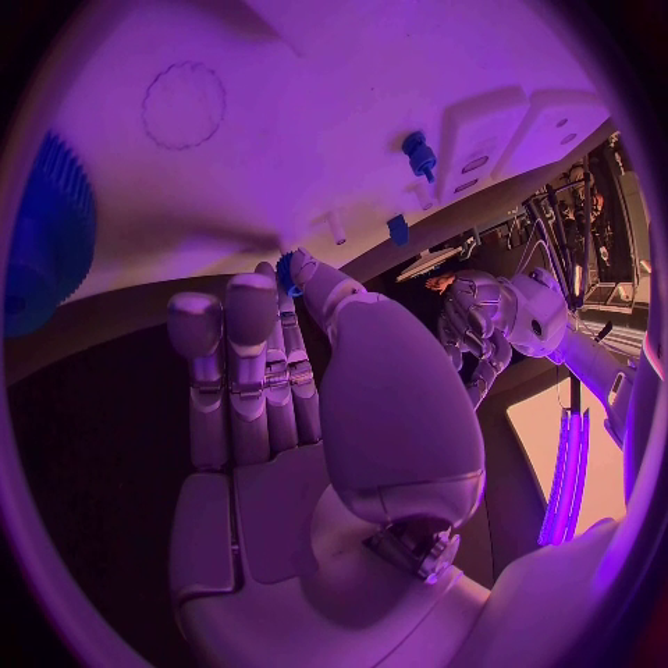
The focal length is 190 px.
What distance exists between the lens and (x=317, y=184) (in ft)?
0.29

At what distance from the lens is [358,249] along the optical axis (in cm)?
23.6

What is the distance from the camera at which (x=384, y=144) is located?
0.240 ft

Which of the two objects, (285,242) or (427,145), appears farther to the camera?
(285,242)

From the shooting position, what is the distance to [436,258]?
129.1 centimetres

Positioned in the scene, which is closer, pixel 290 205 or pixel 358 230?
pixel 290 205

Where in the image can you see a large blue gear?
(43, 237)

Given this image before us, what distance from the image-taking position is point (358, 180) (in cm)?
9.7

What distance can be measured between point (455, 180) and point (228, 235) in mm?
171

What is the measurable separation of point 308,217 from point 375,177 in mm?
48

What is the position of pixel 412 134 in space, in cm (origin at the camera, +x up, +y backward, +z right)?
(8.2, -7.0, 4.3)

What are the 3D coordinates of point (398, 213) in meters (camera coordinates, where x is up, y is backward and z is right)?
(0.097, -0.167, 0.070)

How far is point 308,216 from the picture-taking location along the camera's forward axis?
11.3cm

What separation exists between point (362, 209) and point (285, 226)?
0.206 ft

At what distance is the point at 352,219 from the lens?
145 mm

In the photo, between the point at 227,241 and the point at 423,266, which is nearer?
the point at 227,241

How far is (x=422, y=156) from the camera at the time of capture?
0.07m
